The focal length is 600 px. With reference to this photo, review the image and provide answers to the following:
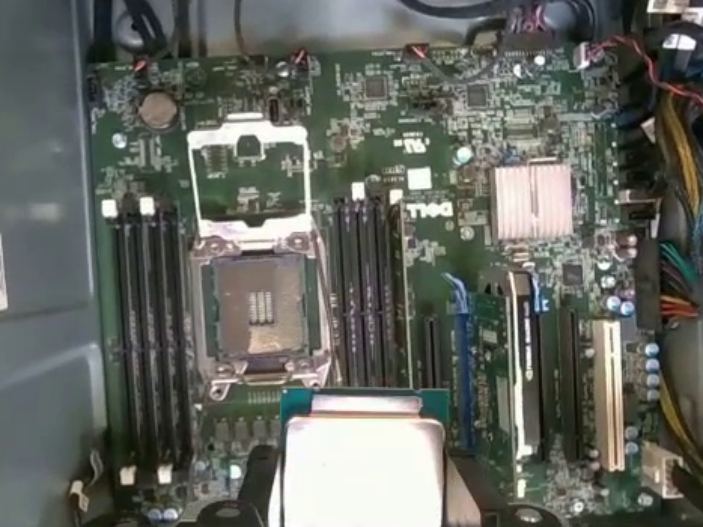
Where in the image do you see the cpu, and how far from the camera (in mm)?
(365,469), 189 mm

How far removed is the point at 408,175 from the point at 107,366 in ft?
0.669

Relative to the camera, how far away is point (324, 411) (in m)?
0.192

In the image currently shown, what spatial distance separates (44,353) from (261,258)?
124 mm

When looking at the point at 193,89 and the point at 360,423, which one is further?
the point at 193,89

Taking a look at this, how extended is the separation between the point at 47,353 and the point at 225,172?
137 millimetres

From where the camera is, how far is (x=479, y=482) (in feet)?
0.531

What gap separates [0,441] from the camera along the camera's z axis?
0.690ft

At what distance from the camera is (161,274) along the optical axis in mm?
331

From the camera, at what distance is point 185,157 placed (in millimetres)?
335

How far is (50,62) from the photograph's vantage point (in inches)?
11.23

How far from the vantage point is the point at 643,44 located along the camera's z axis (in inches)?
12.89

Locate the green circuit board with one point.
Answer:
(438,145)

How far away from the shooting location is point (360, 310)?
340 millimetres

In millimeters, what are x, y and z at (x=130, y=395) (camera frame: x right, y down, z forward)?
(-126, 75, 327)

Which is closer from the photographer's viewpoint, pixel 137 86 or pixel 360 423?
pixel 360 423

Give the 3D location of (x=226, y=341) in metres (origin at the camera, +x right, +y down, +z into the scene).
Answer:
(-0.071, 0.044, 0.333)

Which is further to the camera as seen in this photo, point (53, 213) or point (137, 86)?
point (137, 86)

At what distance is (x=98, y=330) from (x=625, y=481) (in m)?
0.320
